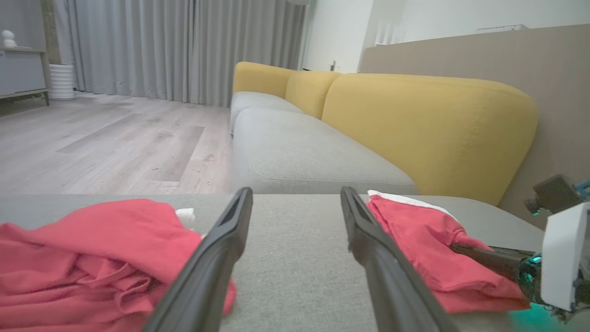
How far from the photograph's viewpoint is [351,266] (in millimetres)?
256

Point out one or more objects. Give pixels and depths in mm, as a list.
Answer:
- yellow backrest (428, 124): 756 mm

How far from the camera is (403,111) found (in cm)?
87.3

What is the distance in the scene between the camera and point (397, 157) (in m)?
0.879

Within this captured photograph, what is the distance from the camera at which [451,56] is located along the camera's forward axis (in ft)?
3.367

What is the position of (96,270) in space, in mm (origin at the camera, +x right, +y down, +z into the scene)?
(-138, 65, 150)

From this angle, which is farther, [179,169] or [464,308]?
[179,169]

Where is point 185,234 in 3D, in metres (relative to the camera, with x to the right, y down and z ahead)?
(-0.102, 0.054, 0.207)

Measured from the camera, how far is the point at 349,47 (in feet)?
6.402

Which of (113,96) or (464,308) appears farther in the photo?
(113,96)

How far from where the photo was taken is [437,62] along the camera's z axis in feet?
3.616

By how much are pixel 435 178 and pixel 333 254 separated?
61.7 centimetres

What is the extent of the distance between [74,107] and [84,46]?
1.272 m

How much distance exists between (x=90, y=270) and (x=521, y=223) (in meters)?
0.728

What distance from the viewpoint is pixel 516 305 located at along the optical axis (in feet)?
0.706

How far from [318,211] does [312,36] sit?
3.159 meters

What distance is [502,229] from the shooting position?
42.1 cm

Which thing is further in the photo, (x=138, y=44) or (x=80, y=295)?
(x=138, y=44)
